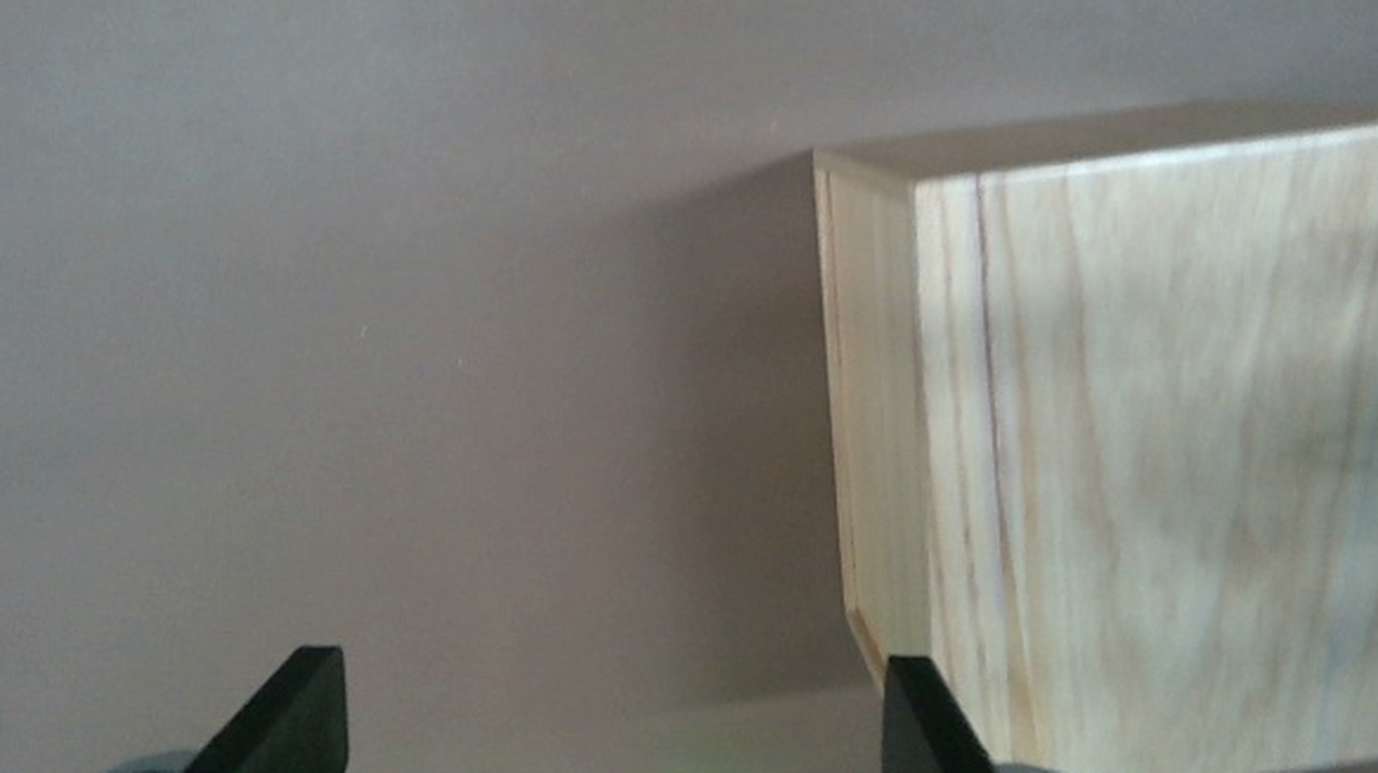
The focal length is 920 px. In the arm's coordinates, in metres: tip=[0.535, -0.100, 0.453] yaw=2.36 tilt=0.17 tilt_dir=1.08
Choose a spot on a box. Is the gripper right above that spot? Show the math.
Box: pixel (1166, 447)
Going straight down, the gripper lands at: (622, 284)
Offset right in the picture ≈ 0.257 m
Offset up in the picture ≈ -0.052 m
Picture right, in the arm's axes = (cos(yaw), sin(yaw)) = (cos(2.36), sin(2.36)) = (-0.710, 0.704)
Picture up, in the arm's axes = (-sin(yaw), cos(yaw)) = (-0.704, -0.710)
Move = offset right * picture right + offset up * picture up = 0.257 * (-0.710, 0.704) + (-0.052) * (-0.704, -0.710) = (-0.146, 0.218) m
Target = tip + move = (0.535, -0.100) + (-0.146, 0.218) = (0.389, 0.118) m
Length of the move = sqrt((-0.146)^2 + 0.218^2) = 0.262 m
Lined up (within 0.02 m)? 0.262 >= 0.02, so no
